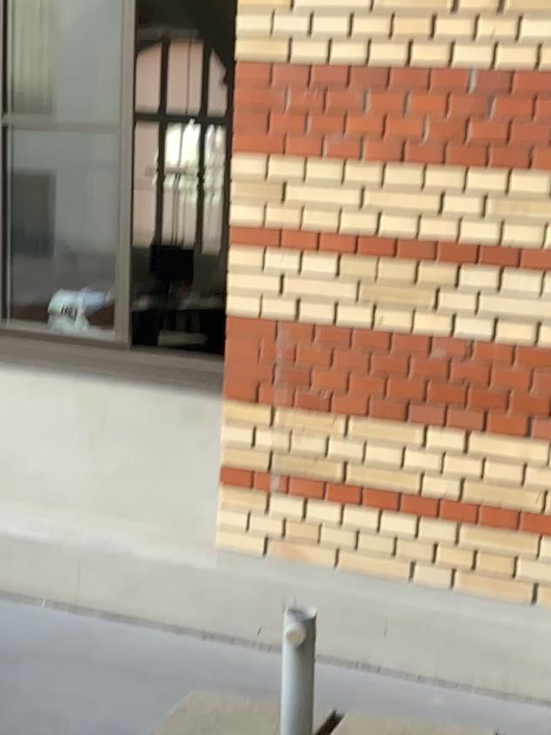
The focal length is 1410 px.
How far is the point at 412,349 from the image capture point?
4.26m

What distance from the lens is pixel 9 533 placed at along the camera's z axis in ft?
16.6

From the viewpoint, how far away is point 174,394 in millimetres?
4884

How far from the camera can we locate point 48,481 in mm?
5067

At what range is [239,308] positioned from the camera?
4.52 metres

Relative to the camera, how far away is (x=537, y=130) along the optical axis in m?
4.03

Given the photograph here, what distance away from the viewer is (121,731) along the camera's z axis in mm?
3774

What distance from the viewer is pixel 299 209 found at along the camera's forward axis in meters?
4.41

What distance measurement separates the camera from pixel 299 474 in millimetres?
4475
